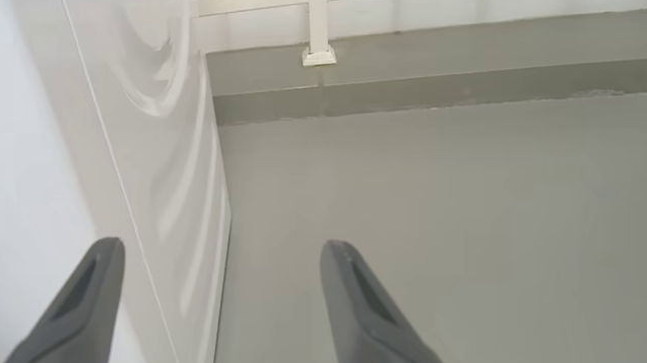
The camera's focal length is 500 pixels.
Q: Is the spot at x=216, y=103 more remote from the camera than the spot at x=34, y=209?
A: yes
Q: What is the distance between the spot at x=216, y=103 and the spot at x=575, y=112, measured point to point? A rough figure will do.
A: 28 in
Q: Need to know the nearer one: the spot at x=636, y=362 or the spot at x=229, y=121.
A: the spot at x=636, y=362
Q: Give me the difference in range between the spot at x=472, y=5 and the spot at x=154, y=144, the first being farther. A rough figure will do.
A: 34 in
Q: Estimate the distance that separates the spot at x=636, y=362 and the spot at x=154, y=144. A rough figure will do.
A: 22 in
